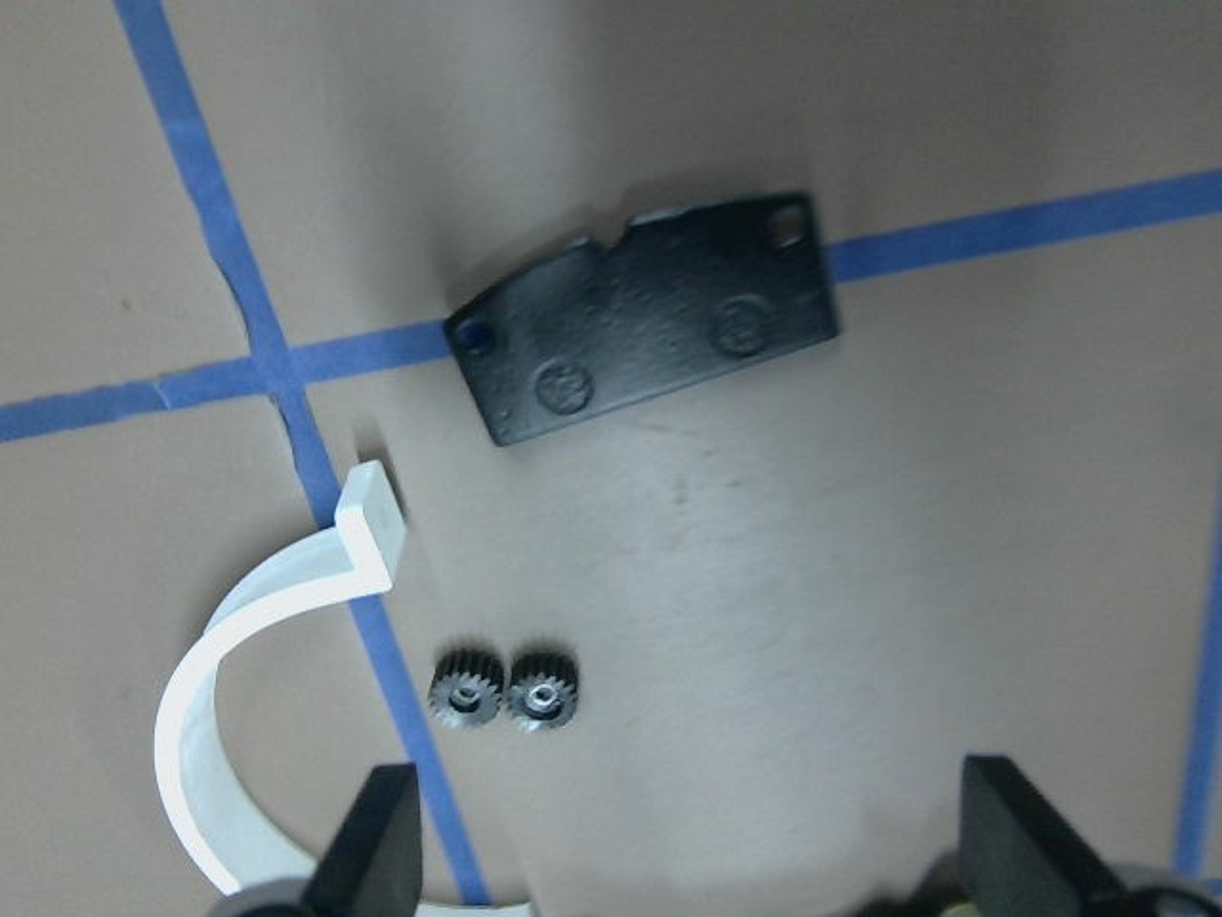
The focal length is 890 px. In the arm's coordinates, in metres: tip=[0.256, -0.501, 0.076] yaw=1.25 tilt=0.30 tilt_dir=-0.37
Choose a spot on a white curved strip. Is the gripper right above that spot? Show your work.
White curved strip: pixel (346, 562)
Going straight down, the gripper lands at: (666, 536)
Error right in the picture ≈ -0.083 m
Error up in the picture ≈ 0.004 m
Picture right, in the arm's axes = (cos(yaw), sin(yaw)) = (cos(1.25), sin(1.25)) = (0.315, 0.949)
Picture up, in the arm's axes = (-sin(yaw), cos(yaw)) = (-0.949, 0.315)
Move = error right × picture right + error up × picture up = -0.083 × (0.315, 0.949) + 0.004 × (-0.949, 0.315) = (-0.030, -0.078) m
Target = tip + move = (0.256, -0.501) + (-0.030, -0.078) = (0.226, -0.579) m
Distance to move = √((-0.030)² + (-0.078)²) = 0.084 m
Lined up (within 0.02 m)? 0.084 ≥ 0.02, so no
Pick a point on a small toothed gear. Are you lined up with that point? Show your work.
Small toothed gear: pixel (468, 679)
Going straight down, the gripper lands at: (666, 536)
Error right in the picture ≈ -0.057 m
Error up in the picture ≈ -0.041 m
Picture right, in the arm's axes = (cos(yaw), sin(yaw)) = (cos(1.25), sin(1.25)) = (0.315, 0.949)
Picture up, in the arm's axes = (-sin(yaw), cos(yaw)) = (-0.949, 0.315)
Move = error right × picture right + error up × picture up = -0.057 × (0.315, 0.949) + (-0.041) × (-0.949, 0.315) = (0.021, -0.067) m
Target = tip + move = (0.256, -0.501) + (0.021, -0.067) = (0.277, -0.568) m
Distance to move = √(0.021² + (-0.067)²) = 0.070 m
Lined up (within 0.02 m)? 0.070 ≥ 0.02, so no
